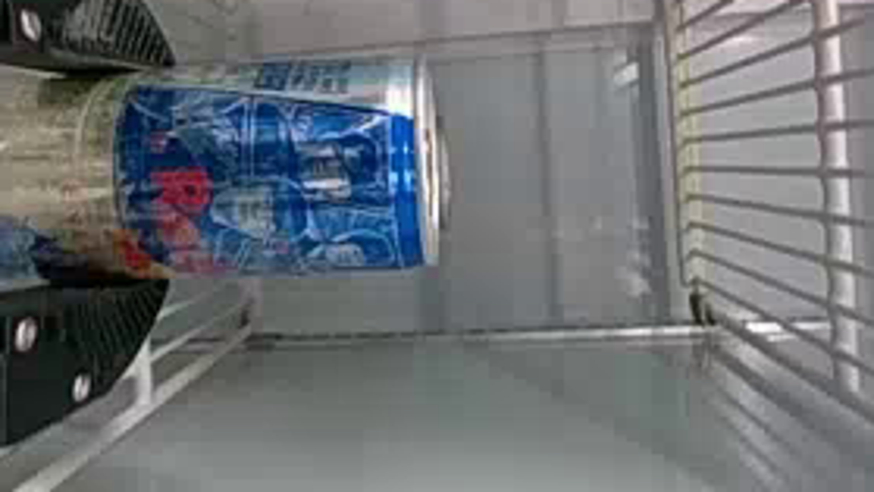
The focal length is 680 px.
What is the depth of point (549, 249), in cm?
44.8
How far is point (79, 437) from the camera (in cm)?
27.5
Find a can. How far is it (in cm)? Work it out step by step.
Pixel: (230, 170)
Edges: (156, 73), (162, 273)
Apparent size = sqrt((162 - 156)^2 + (273 - 73)^2) = 200 px
True size: about 4.5 cm
Distance from the camera = focal length * true size / apparent size = 680 * 4.5 / 200 = 15.3 cm
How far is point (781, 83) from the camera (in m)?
0.42
